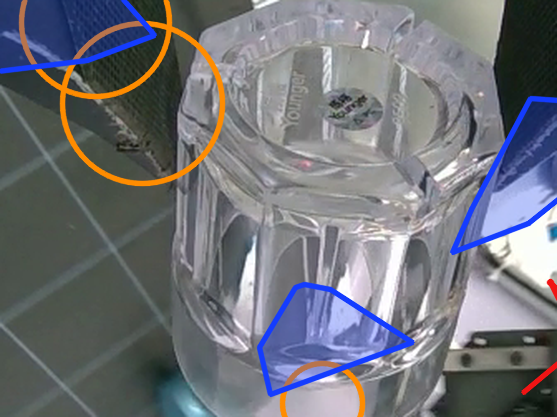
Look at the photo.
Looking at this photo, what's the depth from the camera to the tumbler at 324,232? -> roughly 12.2 cm
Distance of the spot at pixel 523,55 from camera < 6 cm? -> no
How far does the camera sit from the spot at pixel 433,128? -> roughly 12.5 cm
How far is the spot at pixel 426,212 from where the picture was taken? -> roughly 11.9 cm
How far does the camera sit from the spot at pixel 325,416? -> roughly 16.0 cm
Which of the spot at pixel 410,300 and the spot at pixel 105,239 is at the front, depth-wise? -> the spot at pixel 410,300
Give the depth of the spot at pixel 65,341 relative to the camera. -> roughly 58.4 cm
